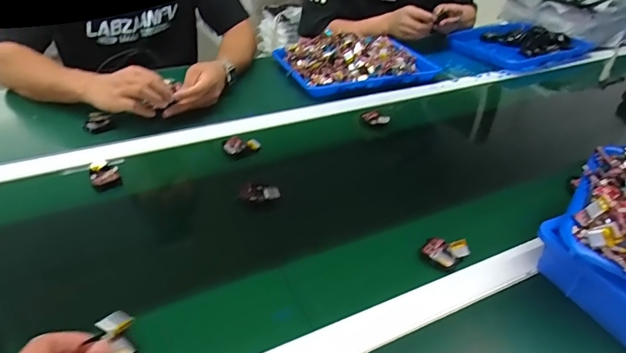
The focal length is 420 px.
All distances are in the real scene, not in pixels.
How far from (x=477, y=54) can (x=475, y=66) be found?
0.034m

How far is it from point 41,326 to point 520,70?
1.171 m

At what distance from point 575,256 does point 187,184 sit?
888 mm

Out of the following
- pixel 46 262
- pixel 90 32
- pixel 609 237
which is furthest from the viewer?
pixel 90 32

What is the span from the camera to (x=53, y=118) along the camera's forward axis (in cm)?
78.7

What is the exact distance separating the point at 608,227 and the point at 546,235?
59 millimetres

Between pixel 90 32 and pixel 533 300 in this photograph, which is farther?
pixel 90 32

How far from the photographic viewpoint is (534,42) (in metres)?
1.086

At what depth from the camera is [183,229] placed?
1118mm

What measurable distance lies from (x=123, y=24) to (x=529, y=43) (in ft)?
3.258

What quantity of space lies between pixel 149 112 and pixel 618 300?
2.204 feet

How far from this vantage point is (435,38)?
1.142m

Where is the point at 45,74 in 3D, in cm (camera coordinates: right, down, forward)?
(-46.1, -17.5, 73.2)

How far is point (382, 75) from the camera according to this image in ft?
2.924

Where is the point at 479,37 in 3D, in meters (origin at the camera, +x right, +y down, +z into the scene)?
(0.465, -0.388, 1.186)

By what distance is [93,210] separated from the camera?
939mm

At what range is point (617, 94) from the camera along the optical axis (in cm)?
158.3

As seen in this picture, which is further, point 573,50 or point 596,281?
point 573,50

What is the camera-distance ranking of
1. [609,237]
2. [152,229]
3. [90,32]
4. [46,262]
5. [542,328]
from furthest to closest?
[152,229], [90,32], [46,262], [542,328], [609,237]

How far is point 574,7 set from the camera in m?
1.117

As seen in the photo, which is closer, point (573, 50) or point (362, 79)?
point (362, 79)

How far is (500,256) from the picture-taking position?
563 millimetres

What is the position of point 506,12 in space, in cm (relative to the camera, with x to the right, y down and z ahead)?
(61.3, -51.8, 134.7)
